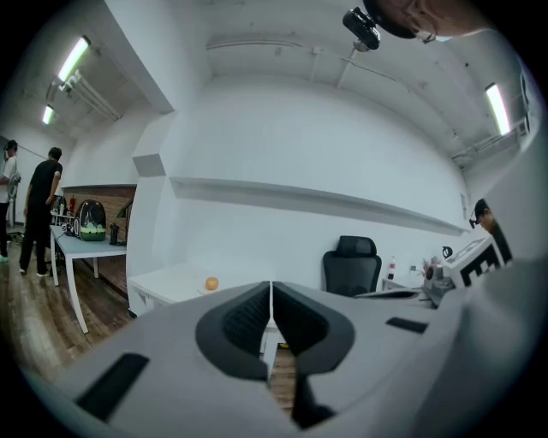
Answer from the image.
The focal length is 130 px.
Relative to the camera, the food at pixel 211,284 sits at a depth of 60.1 cm.
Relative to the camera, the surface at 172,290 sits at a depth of 48.7 cm.
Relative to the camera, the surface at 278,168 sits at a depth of 96.1 cm.
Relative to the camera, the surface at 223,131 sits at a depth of 98.5 cm.
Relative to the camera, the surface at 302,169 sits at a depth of 96.7 cm.
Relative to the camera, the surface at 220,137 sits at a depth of 97.7 cm.
